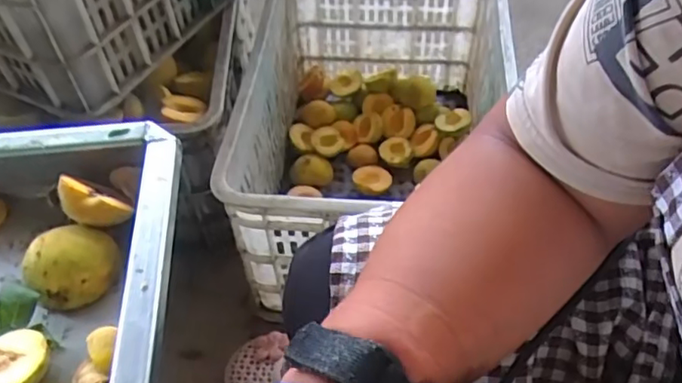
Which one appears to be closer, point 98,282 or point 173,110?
point 98,282

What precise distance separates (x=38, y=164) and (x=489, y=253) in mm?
342

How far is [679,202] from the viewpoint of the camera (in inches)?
10.05

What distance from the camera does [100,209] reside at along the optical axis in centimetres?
42.6

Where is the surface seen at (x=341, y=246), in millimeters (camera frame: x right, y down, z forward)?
(0, 33, 353)

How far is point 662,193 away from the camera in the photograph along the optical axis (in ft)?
0.88

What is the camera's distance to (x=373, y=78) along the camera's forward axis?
1148 mm

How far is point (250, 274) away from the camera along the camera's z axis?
2.576ft

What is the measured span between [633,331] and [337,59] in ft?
2.98

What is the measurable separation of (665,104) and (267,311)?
2.272ft

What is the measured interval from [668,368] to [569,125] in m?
0.16

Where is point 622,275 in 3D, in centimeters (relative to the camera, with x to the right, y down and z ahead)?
(16.8, 5.0, 34.9)

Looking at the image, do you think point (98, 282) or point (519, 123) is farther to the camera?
point (98, 282)

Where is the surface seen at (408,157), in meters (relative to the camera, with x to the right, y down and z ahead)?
(0.120, -0.060, 1.047)

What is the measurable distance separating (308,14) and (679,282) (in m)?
0.92

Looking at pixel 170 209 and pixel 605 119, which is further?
pixel 170 209

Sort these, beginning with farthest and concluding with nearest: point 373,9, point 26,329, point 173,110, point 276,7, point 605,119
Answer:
1. point 373,9
2. point 276,7
3. point 173,110
4. point 26,329
5. point 605,119

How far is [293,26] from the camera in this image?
41.98 inches

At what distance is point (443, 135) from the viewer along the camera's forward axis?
1046mm

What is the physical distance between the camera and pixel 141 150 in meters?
0.45

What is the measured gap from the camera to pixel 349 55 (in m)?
1.17

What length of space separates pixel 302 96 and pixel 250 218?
536 mm

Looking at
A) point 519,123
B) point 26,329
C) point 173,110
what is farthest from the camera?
point 173,110
